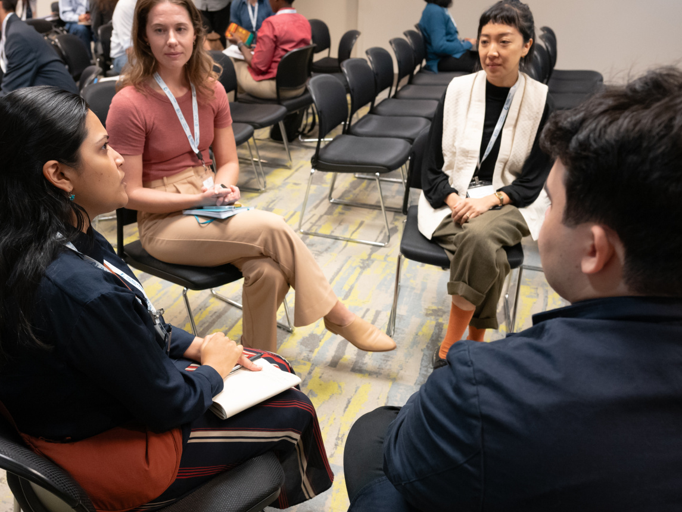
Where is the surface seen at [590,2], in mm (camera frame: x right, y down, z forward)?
(2909, -2963, 6598)

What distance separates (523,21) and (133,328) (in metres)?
1.97

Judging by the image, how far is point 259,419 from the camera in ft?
4.15

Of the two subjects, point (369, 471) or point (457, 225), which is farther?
point (457, 225)

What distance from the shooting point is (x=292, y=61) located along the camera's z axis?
4029 mm

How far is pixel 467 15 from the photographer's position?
7.11m

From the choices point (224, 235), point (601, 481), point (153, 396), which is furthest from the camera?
point (224, 235)

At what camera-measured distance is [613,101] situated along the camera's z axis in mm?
734

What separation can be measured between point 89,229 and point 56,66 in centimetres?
263

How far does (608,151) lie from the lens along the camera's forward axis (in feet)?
2.23

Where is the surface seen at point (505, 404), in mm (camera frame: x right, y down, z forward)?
(195, 177, 656)

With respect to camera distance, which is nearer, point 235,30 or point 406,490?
point 406,490

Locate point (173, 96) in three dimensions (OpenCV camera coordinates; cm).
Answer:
(-64, -60, 205)

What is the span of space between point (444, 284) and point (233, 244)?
4.51 ft

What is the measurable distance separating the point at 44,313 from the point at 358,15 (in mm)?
7431

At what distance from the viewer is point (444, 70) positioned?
5.64 m

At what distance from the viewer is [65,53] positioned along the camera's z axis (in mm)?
5039

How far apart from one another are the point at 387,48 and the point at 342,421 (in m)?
7.03

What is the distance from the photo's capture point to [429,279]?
9.80 feet

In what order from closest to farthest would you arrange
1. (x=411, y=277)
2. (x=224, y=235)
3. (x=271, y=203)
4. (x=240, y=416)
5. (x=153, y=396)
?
(x=153, y=396), (x=240, y=416), (x=224, y=235), (x=411, y=277), (x=271, y=203)

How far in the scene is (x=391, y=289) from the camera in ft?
9.43

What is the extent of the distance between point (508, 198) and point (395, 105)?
221 cm

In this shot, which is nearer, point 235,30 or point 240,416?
point 240,416
